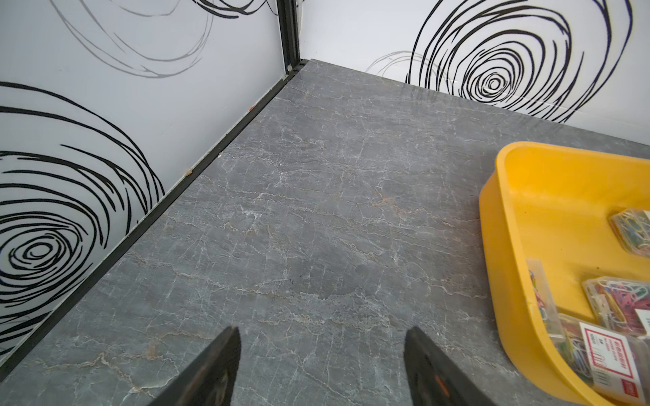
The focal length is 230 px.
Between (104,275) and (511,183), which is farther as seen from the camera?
(511,183)

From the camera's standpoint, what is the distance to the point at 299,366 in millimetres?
213

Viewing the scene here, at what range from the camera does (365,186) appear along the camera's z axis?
327 millimetres

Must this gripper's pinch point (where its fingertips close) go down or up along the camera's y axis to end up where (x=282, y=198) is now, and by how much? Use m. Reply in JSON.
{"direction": "up", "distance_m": 0.059}

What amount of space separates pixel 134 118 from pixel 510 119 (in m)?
0.598

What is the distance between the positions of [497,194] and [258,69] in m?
0.473

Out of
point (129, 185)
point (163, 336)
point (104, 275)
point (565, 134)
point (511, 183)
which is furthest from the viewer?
point (565, 134)

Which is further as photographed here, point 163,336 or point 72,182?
point 72,182

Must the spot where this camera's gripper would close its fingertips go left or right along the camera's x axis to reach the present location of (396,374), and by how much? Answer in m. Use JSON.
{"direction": "right", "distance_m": 0.068}

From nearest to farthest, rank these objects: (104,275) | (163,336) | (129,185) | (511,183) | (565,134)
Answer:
(163,336) → (104,275) → (511,183) → (129,185) → (565,134)

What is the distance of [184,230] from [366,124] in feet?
1.047

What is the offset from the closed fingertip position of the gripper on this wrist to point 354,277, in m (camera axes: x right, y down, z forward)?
(0.036, 0.026, 0.163)

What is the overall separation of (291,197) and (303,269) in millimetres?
98

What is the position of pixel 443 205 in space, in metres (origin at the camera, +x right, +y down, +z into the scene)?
(0.165, 0.001, 0.309)

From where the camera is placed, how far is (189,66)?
1.135 feet

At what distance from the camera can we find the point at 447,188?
32.5cm

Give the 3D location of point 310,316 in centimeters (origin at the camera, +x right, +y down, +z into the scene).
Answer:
(-1.3, 10.9, 23.6)

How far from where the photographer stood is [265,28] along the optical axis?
461 mm

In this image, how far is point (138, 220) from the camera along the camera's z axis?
1.143ft

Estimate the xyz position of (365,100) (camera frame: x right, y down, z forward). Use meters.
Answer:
(0.081, -0.189, 0.436)

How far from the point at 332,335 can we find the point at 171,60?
39.4cm

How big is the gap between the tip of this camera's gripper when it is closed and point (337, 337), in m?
0.150

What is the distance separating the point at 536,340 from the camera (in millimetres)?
165

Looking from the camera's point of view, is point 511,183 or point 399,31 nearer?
point 511,183

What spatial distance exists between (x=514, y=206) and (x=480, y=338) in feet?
0.564

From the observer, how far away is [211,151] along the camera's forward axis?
1.397ft

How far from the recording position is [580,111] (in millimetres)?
414
